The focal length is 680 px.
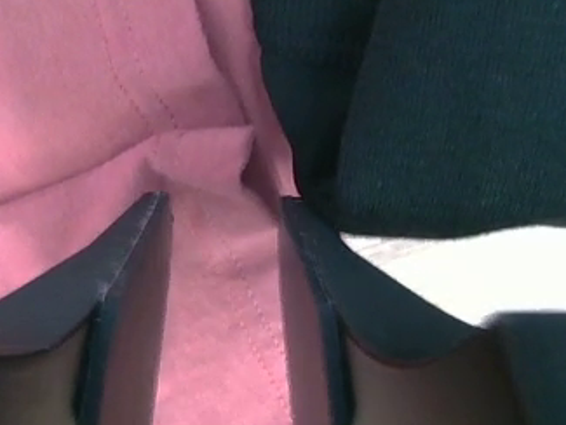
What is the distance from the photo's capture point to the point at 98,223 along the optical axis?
0.163 metres

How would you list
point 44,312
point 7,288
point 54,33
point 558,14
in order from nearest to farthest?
point 44,312 < point 558,14 < point 54,33 < point 7,288

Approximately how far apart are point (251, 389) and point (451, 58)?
11.2cm

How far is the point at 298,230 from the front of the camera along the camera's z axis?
123 mm

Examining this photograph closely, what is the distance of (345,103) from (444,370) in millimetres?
94

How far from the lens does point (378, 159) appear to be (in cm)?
12.1

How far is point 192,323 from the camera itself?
180 millimetres

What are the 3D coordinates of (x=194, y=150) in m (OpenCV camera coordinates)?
(-0.020, -0.014, 0.154)

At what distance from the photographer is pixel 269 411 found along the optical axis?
194 millimetres

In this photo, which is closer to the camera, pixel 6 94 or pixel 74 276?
pixel 74 276

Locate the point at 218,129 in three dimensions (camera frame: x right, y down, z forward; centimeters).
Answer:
(-1.5, -1.9, 15.3)

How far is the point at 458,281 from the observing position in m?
0.181

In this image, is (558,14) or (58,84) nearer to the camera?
(558,14)

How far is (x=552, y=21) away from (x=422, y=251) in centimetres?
7.8

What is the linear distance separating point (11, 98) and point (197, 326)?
0.074 metres

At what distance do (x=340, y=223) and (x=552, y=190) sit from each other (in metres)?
0.037

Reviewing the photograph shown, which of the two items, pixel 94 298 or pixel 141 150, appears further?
pixel 141 150

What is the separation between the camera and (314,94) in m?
0.138

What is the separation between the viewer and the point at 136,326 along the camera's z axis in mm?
105

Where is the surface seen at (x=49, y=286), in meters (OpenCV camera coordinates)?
(-0.032, 0.010, 0.093)

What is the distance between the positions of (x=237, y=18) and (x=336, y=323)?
88 mm

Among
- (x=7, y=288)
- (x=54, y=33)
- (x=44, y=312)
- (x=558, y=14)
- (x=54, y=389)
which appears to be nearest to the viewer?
(x=54, y=389)

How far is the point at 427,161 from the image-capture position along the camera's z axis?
0.393 ft
